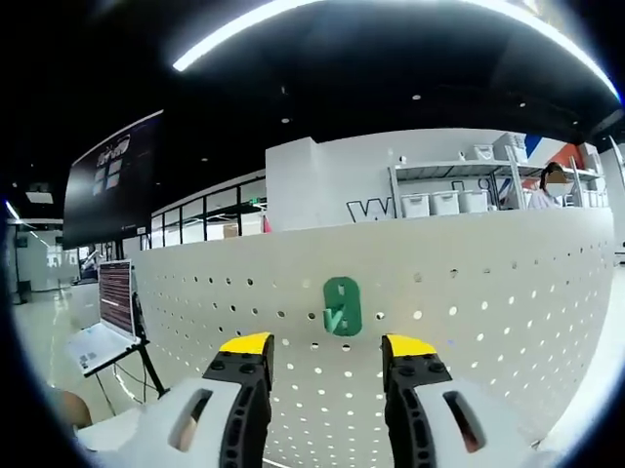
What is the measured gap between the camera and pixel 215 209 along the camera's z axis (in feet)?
12.921

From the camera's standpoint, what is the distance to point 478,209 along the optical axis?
1.695 meters

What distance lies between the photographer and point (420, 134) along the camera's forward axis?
2275mm

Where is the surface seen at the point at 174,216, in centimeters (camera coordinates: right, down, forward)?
(-390.5, -59.6, 434.4)

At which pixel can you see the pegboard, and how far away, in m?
(488, 292), 0.106 m

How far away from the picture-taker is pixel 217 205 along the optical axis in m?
3.925

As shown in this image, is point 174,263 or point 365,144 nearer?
point 174,263

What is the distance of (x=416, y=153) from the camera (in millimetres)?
2305

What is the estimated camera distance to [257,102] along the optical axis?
1.915 metres

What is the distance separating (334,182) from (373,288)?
8.682 feet

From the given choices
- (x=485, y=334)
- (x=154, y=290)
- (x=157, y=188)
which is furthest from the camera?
(x=157, y=188)

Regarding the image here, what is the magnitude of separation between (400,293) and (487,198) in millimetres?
2929

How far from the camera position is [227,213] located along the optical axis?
12.652 ft

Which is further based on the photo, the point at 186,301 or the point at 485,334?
the point at 186,301

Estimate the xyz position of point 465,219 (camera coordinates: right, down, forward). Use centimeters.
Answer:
(9.2, -1.3, 11.2)

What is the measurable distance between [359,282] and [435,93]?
102.85 inches

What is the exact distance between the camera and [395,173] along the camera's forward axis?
1.891 metres

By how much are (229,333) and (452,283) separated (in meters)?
0.197
